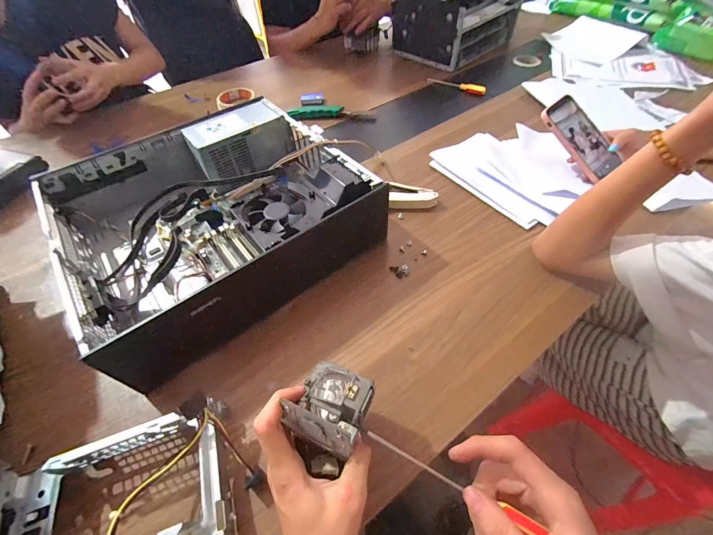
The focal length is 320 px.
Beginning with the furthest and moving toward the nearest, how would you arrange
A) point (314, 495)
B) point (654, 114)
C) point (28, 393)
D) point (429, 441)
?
point (654, 114)
point (28, 393)
point (429, 441)
point (314, 495)

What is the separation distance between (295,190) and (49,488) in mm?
396

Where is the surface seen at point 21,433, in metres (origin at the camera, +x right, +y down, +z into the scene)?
(-0.347, 0.172, 0.334)

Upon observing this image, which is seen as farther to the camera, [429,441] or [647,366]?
[647,366]

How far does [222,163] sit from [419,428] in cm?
47.3

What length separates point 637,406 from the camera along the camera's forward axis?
1.759ft

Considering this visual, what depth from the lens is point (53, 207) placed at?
460 mm

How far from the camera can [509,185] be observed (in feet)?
1.778

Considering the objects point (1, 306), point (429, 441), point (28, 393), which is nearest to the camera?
point (429, 441)

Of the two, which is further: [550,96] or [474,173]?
[550,96]

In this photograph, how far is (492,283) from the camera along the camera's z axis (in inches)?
17.04

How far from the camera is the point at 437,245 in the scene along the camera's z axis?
47.5 centimetres

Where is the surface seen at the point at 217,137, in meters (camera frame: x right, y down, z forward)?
(-0.219, -0.204, 0.508)

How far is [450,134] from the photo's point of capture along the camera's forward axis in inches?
26.08

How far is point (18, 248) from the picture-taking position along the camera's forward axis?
46.6 centimetres

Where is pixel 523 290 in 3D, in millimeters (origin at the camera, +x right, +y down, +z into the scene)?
(220, 30, 424)

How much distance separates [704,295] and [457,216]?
0.958ft

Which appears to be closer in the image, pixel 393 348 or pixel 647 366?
pixel 393 348

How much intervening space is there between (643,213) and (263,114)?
2.049 ft

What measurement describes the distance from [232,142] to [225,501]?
0.475 m

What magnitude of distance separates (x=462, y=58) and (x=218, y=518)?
1.136m

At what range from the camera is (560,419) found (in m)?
0.992

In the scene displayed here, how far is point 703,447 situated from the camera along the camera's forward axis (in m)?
0.463
